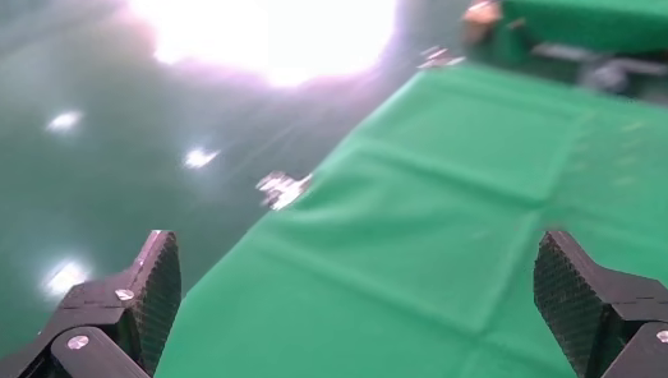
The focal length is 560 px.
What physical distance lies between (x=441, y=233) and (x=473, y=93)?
0.353 metres

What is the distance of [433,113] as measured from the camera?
929 mm

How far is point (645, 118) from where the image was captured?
3.064 feet

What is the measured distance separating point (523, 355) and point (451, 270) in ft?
0.433

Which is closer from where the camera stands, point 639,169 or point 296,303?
point 296,303

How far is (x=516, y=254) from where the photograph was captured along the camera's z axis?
699mm

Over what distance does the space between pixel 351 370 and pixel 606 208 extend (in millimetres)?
436

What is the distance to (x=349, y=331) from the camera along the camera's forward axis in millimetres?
602

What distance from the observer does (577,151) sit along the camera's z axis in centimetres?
86.5

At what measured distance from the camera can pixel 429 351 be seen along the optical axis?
59.1cm

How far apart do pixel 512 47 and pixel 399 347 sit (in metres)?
0.997

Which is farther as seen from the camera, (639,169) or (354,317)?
(639,169)

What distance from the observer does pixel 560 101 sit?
969mm

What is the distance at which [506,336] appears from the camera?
1.996ft

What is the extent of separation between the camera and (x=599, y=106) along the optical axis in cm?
96.2

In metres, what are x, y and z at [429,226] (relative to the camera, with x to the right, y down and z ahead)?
(0.125, 0.050, 0.731)

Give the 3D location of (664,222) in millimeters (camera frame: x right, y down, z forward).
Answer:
(440, 46, 745)

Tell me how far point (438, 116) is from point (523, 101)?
162mm

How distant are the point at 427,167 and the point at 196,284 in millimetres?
376

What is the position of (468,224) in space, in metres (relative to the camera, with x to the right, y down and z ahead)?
(0.177, 0.047, 0.738)
